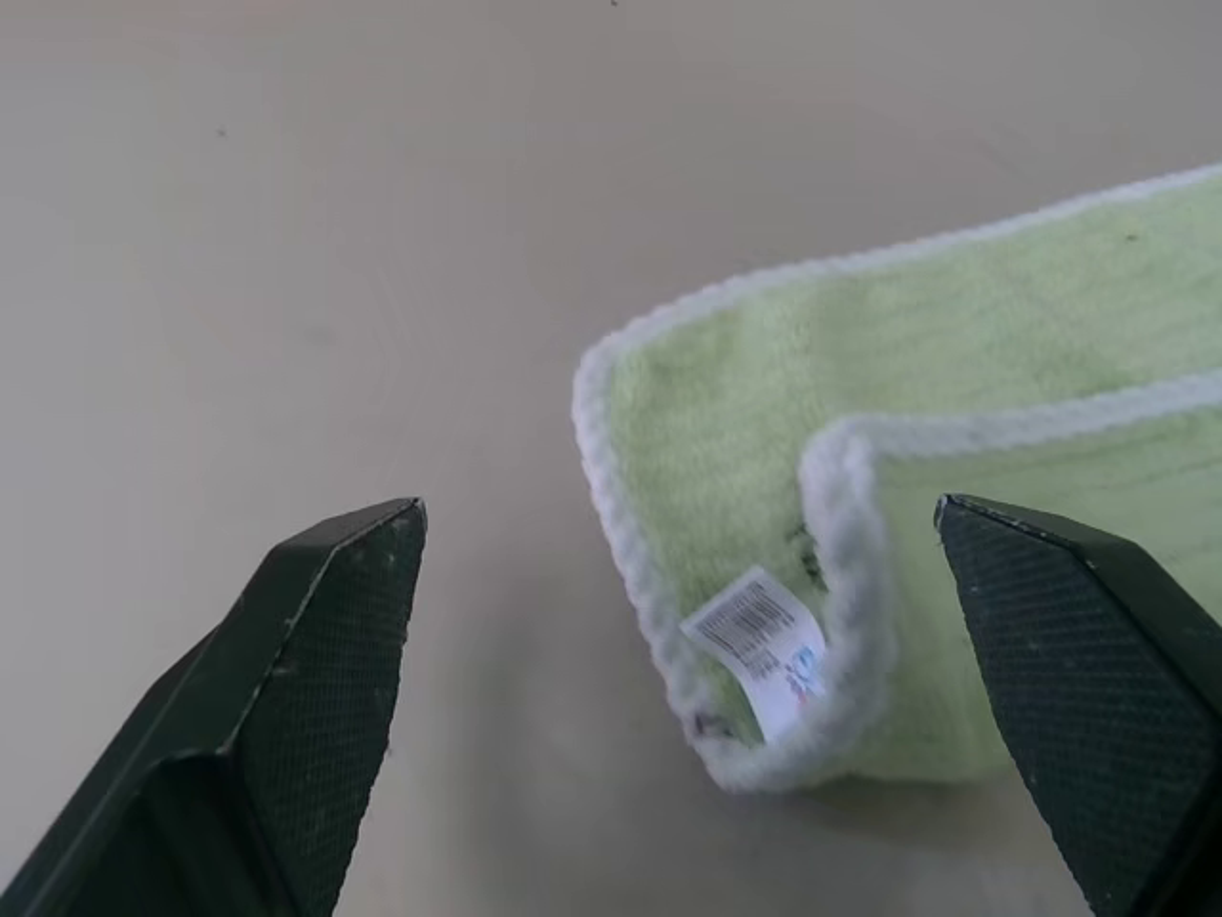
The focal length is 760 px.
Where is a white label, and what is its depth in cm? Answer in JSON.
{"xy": [758, 648], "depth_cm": 12.6}
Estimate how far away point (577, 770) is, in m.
0.130
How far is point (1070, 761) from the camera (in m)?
0.075
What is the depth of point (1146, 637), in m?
0.064
